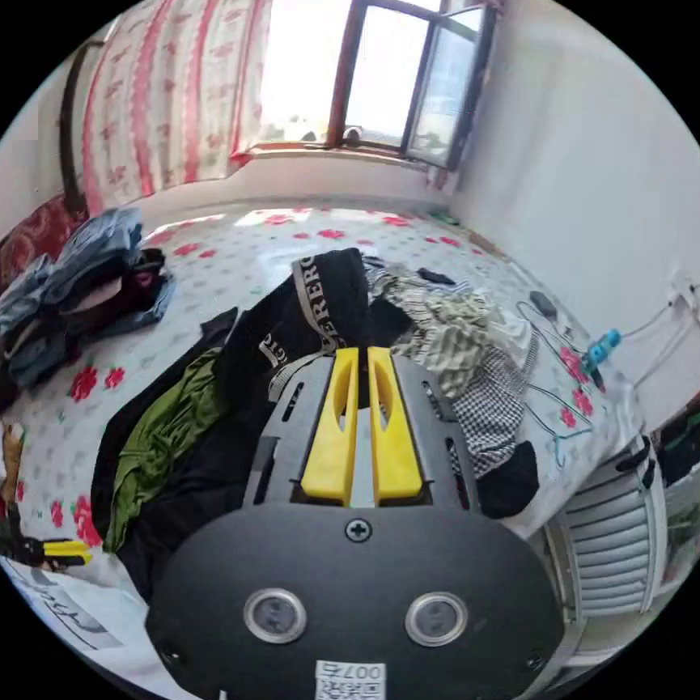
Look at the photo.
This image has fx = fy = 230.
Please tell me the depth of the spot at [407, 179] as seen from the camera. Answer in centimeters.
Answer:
~131.7 centimeters
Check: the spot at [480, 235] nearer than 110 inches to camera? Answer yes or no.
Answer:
yes
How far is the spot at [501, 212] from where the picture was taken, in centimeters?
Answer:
~109.4 centimeters
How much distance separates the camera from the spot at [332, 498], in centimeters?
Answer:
~6.4 centimeters
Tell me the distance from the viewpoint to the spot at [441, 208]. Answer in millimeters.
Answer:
~1535 millimeters
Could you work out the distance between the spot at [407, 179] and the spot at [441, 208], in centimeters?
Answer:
~39.8 centimeters
